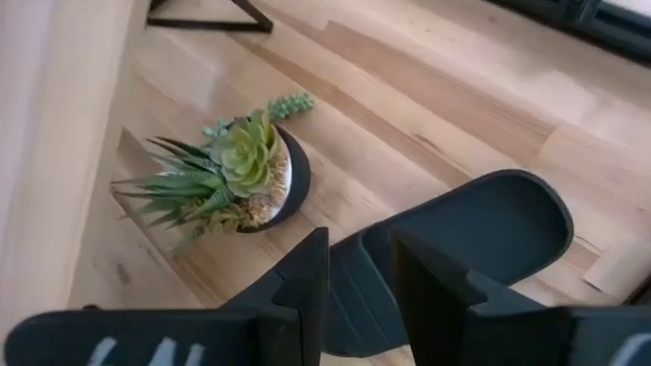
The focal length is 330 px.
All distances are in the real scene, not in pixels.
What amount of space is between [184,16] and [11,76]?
20.1cm

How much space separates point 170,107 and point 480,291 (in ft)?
1.455

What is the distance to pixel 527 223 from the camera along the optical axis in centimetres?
22.8

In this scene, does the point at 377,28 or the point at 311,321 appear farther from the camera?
the point at 377,28

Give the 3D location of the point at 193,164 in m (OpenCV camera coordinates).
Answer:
(-0.113, -0.017, 0.270)

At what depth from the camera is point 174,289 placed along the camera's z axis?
399mm

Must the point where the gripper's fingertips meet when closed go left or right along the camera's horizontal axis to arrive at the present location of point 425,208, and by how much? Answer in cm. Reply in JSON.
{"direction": "right", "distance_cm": 6.3}

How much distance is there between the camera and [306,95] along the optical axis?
0.335 m

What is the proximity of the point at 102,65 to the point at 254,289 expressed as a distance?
0.255 m

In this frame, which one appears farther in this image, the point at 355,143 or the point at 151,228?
the point at 151,228

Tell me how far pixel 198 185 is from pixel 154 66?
0.268 meters

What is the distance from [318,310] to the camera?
0.076 metres

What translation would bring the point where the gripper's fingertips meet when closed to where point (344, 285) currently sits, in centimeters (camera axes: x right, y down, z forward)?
(-0.1, 5.7, 13.9)

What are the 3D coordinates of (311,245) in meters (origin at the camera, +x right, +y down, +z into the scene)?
(-0.005, 0.016, 0.088)

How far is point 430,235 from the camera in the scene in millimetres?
255

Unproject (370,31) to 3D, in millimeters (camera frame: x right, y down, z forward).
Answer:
(37, -147, 315)

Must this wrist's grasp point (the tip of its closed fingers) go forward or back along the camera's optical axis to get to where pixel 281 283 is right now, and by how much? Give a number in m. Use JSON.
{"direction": "back", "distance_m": 0.042}

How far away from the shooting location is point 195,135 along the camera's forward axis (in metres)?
0.399

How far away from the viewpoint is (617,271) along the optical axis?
0.748 feet

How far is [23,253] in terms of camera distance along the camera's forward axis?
0.266m

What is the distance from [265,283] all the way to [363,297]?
0.619 ft

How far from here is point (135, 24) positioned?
0.233 metres

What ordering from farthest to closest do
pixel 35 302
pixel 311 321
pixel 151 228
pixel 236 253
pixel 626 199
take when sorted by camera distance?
pixel 151 228 > pixel 236 253 > pixel 35 302 > pixel 626 199 > pixel 311 321

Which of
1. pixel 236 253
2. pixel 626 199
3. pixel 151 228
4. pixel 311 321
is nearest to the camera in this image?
pixel 311 321

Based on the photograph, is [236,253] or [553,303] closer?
[553,303]

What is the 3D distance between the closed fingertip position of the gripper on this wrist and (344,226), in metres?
0.206

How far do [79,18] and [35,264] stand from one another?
7.72 inches
